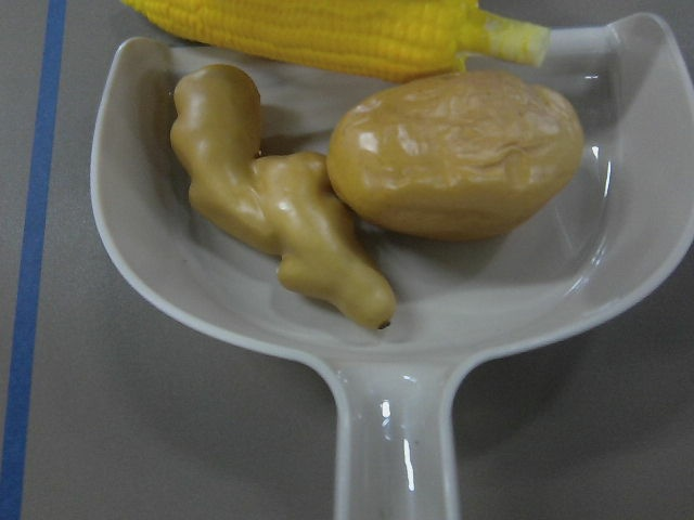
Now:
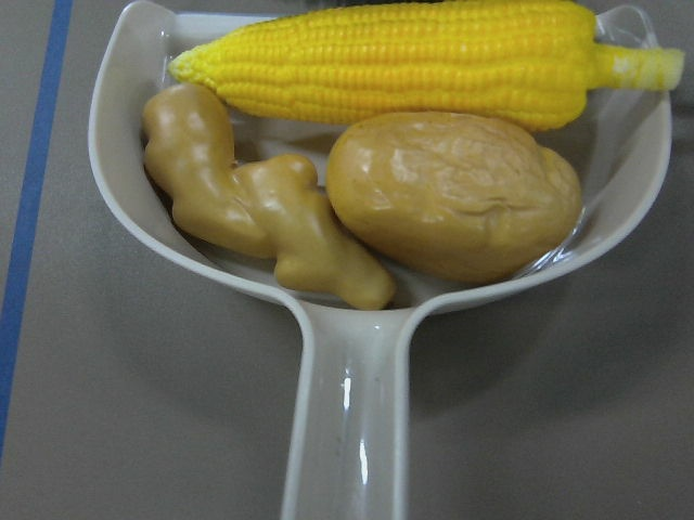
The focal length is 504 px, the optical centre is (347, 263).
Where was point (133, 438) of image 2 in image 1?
[156, 499]
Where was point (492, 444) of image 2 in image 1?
[534, 485]
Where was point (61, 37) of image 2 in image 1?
[52, 77]
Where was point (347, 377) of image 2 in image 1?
[384, 439]
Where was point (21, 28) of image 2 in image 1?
[10, 71]
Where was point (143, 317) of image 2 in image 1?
[158, 370]
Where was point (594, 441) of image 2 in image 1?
[642, 475]
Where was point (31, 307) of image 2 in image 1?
[40, 365]
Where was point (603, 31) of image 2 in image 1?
[617, 37]
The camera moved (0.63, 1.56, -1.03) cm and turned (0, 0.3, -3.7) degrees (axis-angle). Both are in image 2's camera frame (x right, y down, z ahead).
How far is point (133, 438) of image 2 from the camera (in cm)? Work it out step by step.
Match in image 1: (156, 499)
Lens distortion: small
Corrected for the turn = (156, 499) rotated by (0, -0.3, 3.7) degrees = (138, 487)
Parallax in y = 487 - 438 = 49 px
Pixels from centre = 487 - 263 = 224 px
Depth = (focal length * move down - pixels from centre * move ahead) / parallax = (504 * 1.56 - 224 * (-1.03)) / 49 = (786.24 - (-230.72)) / 49 = 1016.96 / 49 = 20.8 cm
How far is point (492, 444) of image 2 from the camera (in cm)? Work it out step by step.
Match in image 1: (534, 485)
Lens distortion: small
Corrected for the turn = (534, 485) rotated by (0, -0.3, 3.7) degrees = (516, 496)
Parallax in y = 496 - 444 = 52 px
Pixels from centre = 496 - 263 = 233 px
Depth = (focal length * move down - pixels from centre * move ahead) / parallax = (504 * 1.56 - 233 * (-1.03)) / 52 = (786.24 - (-239.99)) / 52 = 1026.23 / 52 = 19.7 cm
